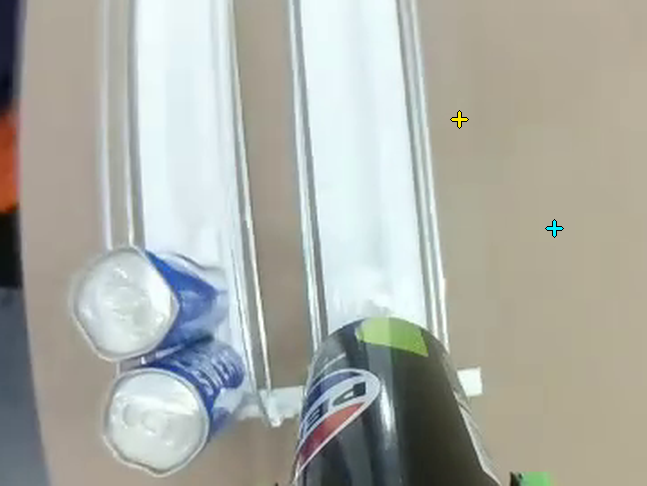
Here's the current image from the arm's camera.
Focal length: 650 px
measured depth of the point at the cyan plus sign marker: 425 mm
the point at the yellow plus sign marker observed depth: 431 mm
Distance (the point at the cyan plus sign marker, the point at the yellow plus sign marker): 99 mm
